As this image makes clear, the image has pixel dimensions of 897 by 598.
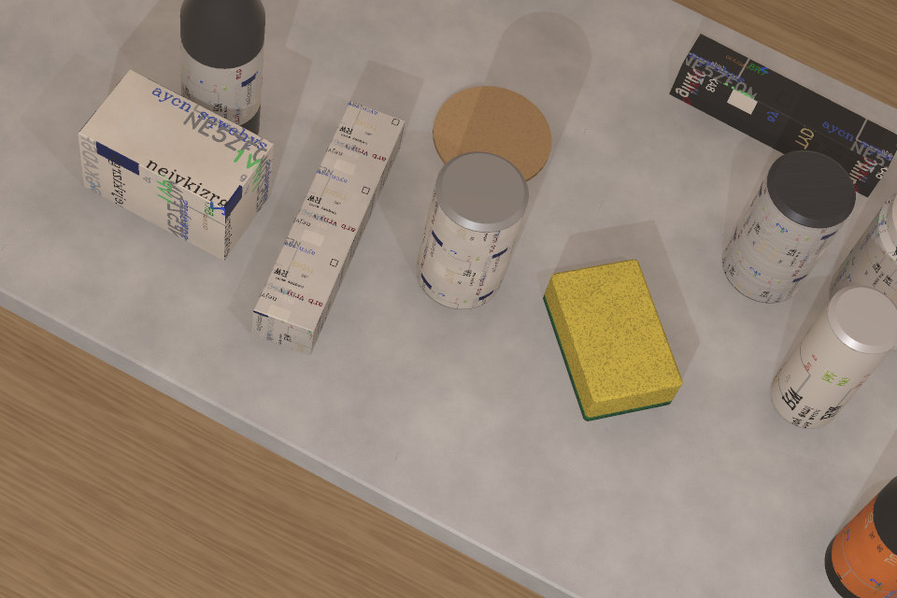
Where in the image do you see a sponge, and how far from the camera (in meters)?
(611,339), 1.164 meters

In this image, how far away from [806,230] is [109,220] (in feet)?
1.682

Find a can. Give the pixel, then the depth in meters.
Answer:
(788, 225), 1.144 meters

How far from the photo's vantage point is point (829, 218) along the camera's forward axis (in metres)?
1.137

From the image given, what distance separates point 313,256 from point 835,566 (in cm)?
43.2

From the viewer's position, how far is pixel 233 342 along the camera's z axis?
1.162m

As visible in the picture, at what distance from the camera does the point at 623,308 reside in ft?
3.865

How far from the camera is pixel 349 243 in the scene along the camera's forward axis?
1.170 meters

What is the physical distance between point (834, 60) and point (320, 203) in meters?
1.446

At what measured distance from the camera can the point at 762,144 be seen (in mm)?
1313

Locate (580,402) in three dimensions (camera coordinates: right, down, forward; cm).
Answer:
(9.7, 7.6, 117.1)

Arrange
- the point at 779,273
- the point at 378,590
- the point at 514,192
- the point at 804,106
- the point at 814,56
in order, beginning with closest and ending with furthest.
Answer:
1. the point at 514,192
2. the point at 779,273
3. the point at 804,106
4. the point at 378,590
5. the point at 814,56

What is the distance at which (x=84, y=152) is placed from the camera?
1162 mm

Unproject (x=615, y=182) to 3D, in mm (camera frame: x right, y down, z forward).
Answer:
(133, -93, 1275)

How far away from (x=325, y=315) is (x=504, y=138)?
0.727ft

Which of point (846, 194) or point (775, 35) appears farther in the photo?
point (775, 35)

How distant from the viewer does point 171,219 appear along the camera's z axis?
3.870ft

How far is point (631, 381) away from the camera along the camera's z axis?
1150 millimetres

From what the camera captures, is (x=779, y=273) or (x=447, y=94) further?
(x=447, y=94)
